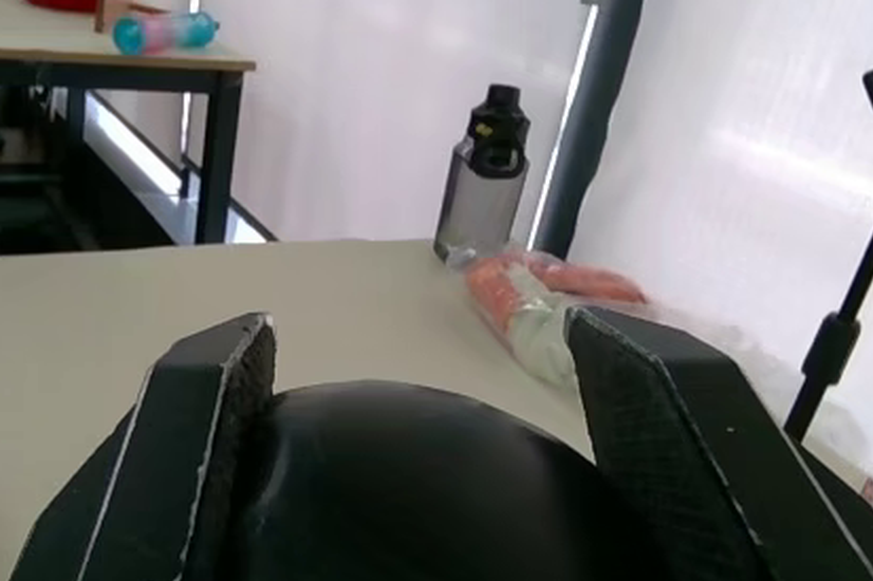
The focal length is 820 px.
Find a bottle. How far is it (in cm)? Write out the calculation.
Location: (489, 170)
Opposite edges: (451, 169), (522, 183)
Size in the image = sqrt((522 - 451)^2 + (183 - 169)^2) = 72 px
Real size: about 8.2 cm
Distance from the camera = focal length * real size / size in the image = 820 * 8.2 / 72 = 93.4 cm
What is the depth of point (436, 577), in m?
0.063
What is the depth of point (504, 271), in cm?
81.5
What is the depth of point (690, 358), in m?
0.075
